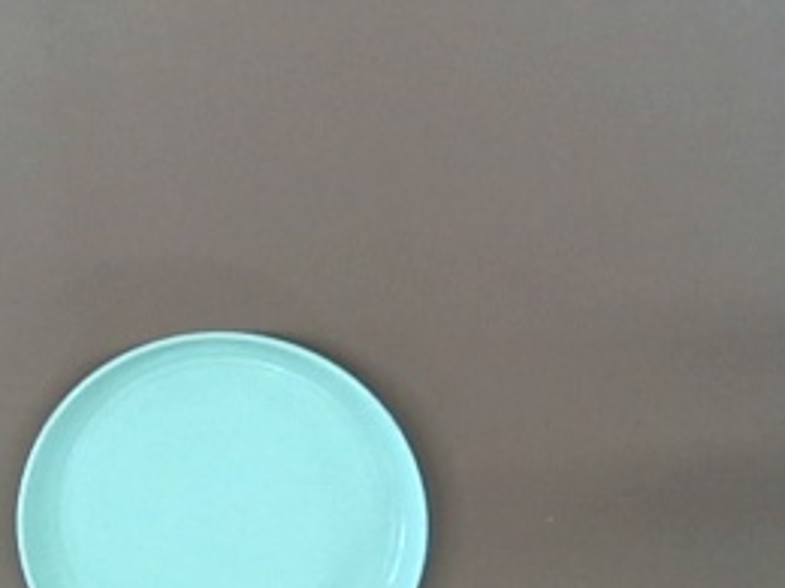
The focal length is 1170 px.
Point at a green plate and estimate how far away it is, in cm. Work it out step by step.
Pixel: (221, 526)
Opposite edges: (16, 526), (427, 526)
Apparent size = 427 - 16 = 411 px
True size ~ 19.9 cm
Distance from the camera = focal length * true size / apparent size = 1170 * 19.9 / 411 = 56.6 cm
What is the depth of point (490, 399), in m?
0.575
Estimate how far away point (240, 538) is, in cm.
58.6
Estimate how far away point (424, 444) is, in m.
0.580
